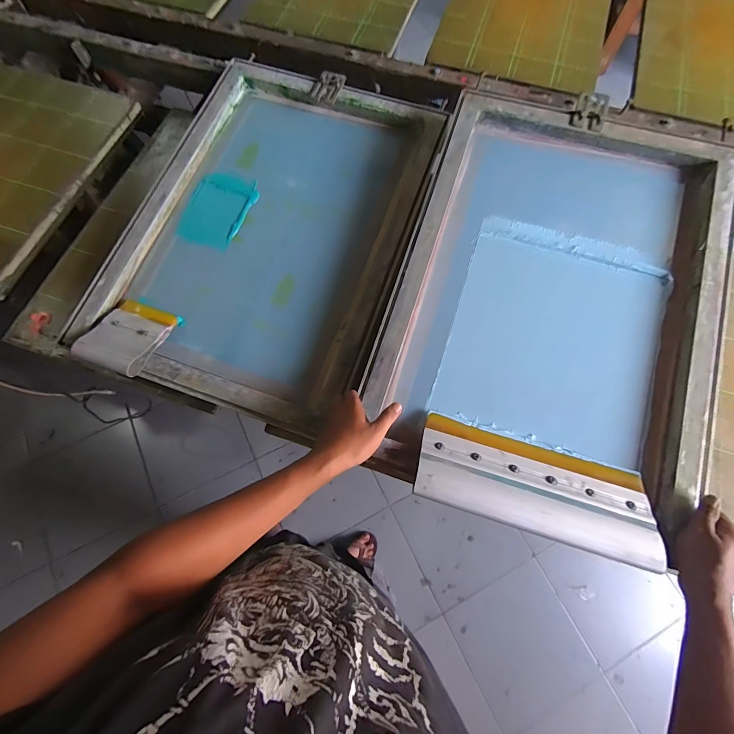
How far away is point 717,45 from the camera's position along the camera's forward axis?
0.845 metres

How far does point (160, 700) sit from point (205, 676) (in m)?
0.025

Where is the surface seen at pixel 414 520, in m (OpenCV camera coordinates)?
(0.182, 0.587, 1.361)

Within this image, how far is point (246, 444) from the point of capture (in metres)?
1.500

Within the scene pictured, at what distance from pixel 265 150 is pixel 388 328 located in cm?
46.7

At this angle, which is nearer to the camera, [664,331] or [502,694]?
[664,331]

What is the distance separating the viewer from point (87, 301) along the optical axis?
1.927 feet

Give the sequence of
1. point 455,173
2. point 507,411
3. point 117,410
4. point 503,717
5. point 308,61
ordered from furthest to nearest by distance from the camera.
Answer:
point 117,410, point 503,717, point 308,61, point 455,173, point 507,411

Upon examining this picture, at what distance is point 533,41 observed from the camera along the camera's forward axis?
852 millimetres

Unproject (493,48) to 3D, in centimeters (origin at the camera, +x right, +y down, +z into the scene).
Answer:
(30.3, -76.1, 84.9)

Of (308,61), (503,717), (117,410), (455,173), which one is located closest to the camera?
(455,173)

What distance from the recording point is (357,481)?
1.399 meters

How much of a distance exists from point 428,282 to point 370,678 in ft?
1.634

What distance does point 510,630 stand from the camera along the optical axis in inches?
49.77

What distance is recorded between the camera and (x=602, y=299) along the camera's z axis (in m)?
0.550

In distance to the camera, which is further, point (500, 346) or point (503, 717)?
point (503, 717)

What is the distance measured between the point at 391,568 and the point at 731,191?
4.441 ft

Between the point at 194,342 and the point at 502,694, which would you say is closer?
the point at 194,342

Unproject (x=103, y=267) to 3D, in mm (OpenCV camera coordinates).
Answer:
(-456, -172, 613)

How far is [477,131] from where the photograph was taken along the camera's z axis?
0.639 meters

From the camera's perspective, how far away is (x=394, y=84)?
796mm

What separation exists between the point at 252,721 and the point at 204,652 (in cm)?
5.5

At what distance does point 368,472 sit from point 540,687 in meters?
0.908
